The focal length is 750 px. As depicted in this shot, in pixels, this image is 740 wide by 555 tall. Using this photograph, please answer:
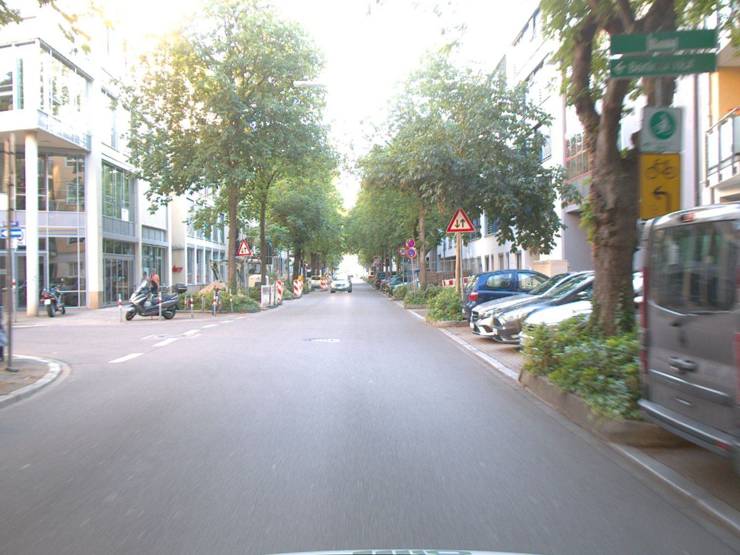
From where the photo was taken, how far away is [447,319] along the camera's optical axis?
21489 mm

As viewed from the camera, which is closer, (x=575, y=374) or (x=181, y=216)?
(x=575, y=374)

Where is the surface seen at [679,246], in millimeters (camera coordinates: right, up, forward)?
(2358, 228, 5686)

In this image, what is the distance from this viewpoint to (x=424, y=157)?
20153 millimetres

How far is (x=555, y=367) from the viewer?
9.54 meters

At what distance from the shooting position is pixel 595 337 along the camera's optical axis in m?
9.36

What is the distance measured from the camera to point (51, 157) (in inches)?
1354

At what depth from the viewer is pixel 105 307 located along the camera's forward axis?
33.5m

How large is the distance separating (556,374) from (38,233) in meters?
24.4

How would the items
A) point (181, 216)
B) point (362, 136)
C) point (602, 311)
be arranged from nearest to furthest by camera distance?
point (602, 311) → point (362, 136) → point (181, 216)

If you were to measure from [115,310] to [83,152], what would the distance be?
6681 mm

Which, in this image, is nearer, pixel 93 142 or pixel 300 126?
pixel 300 126

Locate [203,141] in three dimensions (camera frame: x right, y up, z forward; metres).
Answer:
(-7.62, 5.94, 34.11)

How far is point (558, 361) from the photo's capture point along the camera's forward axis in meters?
10.1

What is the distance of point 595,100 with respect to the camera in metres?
9.62

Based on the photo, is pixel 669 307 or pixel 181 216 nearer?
pixel 669 307

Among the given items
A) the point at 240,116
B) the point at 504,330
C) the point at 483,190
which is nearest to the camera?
the point at 504,330

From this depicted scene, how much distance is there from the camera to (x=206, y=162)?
96.4 feet

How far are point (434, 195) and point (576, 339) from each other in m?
11.4

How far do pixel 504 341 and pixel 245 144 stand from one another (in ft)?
57.1

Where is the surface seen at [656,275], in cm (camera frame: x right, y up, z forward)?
(240, 1, 624)

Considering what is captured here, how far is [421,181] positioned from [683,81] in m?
13.5

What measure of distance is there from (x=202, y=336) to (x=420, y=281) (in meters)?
24.2
